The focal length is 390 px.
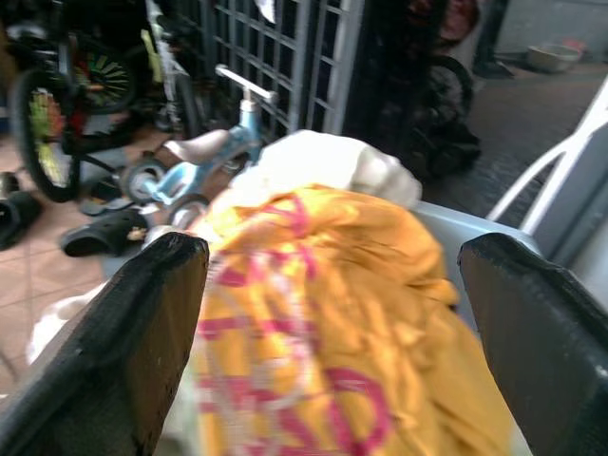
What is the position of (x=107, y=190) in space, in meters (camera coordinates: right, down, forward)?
(-0.700, -0.114, 1.361)

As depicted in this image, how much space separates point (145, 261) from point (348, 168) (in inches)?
12.31

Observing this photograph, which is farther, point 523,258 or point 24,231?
point 24,231

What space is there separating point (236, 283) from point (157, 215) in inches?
46.02

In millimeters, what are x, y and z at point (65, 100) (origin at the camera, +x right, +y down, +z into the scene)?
(-828, -421, 1323)

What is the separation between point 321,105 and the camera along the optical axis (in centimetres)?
122.7

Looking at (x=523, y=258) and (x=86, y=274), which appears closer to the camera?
(x=523, y=258)

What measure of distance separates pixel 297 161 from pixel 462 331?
0.702 ft

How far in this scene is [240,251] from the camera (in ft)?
0.972

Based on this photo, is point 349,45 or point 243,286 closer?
point 243,286

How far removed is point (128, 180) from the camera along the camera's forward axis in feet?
4.260

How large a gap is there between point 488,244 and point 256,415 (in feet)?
0.523

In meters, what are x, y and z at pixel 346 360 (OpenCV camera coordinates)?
(0.025, 0.087, 0.246)

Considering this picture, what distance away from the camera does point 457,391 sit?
0.272 metres

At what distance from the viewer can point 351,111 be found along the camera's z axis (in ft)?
3.782

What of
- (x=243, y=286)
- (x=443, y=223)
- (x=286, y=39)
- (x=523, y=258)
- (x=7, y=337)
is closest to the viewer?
(x=523, y=258)

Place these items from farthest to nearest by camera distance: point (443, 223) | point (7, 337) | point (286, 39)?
point (286, 39) → point (7, 337) → point (443, 223)

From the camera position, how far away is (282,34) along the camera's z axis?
1252mm

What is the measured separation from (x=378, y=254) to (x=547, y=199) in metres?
0.531

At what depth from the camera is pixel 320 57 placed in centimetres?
116.2

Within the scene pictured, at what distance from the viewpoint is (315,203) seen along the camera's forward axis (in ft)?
1.092

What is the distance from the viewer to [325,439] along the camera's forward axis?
0.654 ft
